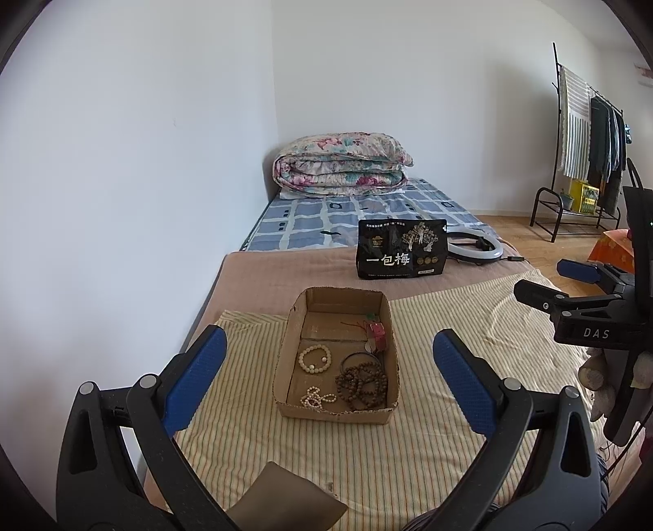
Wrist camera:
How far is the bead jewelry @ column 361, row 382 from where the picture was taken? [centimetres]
36.1
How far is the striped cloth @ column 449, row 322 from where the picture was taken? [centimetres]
47.7
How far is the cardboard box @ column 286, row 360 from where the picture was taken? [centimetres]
37.8
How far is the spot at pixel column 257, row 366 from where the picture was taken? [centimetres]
40.4
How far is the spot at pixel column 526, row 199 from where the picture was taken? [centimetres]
178.4
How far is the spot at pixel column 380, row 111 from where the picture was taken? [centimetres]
150.5
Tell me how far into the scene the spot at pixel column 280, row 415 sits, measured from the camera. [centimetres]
32.5
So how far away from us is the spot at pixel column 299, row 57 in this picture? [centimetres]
129.6
